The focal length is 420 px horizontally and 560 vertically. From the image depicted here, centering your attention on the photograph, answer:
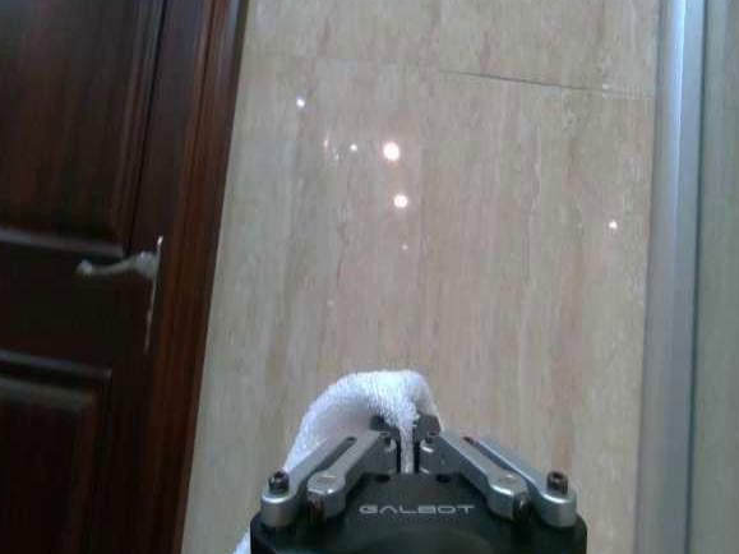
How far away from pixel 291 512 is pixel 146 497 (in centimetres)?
46.3

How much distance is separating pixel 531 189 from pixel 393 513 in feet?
1.48

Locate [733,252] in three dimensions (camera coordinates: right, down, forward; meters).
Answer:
(0.383, -0.020, 0.421)

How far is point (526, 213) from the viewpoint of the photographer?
1.669 feet

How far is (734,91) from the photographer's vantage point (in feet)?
1.47

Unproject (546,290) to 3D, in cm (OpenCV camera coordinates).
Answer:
(21.6, 1.2, 49.6)

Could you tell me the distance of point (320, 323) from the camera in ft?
1.70

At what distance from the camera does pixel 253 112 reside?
0.56m

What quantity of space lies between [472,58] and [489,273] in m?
0.21

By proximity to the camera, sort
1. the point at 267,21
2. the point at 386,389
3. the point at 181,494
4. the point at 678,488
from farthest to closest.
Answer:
the point at 267,21, the point at 181,494, the point at 678,488, the point at 386,389

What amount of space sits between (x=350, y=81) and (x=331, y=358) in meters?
0.27

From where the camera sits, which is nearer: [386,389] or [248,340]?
[386,389]

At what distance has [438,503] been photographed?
0.13 m

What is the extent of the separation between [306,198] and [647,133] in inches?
16.96

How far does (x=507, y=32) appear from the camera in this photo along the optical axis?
1.746 ft

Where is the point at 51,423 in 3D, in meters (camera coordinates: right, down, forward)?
(-0.495, 0.171, 0.648)

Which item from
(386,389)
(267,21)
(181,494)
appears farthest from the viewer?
(267,21)

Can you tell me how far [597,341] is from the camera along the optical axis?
48.3cm

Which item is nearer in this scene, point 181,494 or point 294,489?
point 294,489

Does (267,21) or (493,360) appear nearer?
(493,360)

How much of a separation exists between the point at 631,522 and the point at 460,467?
1.429 ft

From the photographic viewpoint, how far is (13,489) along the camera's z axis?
25.30 inches

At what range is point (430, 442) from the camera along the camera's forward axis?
174 millimetres
